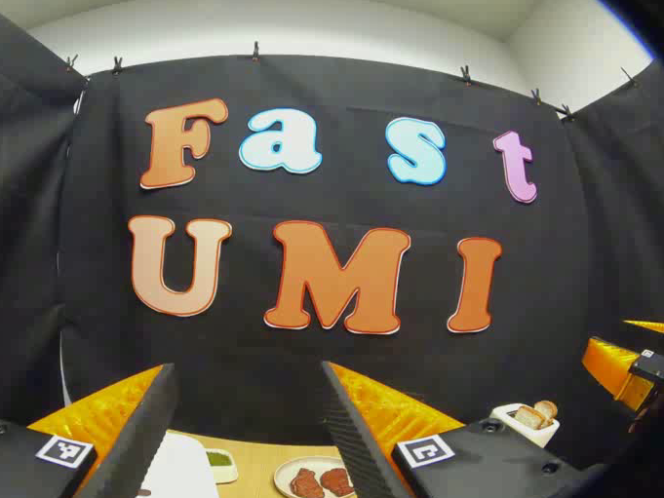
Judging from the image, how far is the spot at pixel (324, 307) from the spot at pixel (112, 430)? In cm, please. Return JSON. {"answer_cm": 71.0}
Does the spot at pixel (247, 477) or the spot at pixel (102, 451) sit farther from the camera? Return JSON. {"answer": "spot at pixel (247, 477)"}
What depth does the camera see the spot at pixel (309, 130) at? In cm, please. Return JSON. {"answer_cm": 83.6}
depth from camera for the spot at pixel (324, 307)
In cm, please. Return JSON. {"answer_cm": 76.7}
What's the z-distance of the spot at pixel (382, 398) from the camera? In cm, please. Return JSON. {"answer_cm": 11.4}
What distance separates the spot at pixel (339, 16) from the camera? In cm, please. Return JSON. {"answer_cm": 94.6}
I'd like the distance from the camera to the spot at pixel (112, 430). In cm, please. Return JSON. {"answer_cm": 6.5}
